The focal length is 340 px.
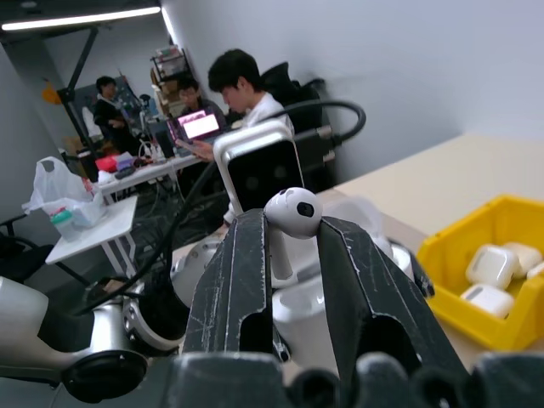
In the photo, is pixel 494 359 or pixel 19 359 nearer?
pixel 494 359

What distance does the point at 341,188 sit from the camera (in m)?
0.777

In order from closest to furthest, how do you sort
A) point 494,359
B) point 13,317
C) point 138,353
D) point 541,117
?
point 494,359, point 13,317, point 138,353, point 541,117

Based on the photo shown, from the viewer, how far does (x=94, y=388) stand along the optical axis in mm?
301

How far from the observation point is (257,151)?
0.572ft

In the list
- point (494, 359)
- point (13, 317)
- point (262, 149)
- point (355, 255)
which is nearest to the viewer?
point (494, 359)

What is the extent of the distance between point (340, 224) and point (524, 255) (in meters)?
0.393

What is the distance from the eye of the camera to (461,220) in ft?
1.290

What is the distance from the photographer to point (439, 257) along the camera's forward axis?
1.239 ft

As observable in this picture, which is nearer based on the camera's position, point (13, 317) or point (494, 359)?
point (494, 359)

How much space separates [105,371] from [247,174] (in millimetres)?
245

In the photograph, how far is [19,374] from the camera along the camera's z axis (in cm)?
26.9

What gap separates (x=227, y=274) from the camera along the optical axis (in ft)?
0.214

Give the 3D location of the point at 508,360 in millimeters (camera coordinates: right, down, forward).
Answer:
(35, 23, 48)

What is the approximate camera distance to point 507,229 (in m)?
0.416

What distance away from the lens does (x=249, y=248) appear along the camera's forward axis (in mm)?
71

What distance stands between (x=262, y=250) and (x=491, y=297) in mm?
356

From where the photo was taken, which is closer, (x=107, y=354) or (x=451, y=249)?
(x=107, y=354)

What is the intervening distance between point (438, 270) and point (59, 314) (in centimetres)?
39.3

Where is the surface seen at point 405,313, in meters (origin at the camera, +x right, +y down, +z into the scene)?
(0.025, 0.020, 0.061)

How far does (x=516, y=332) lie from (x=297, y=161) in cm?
25.9

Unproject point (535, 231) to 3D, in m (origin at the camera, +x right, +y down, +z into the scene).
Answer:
(0.320, 0.032, 0.392)
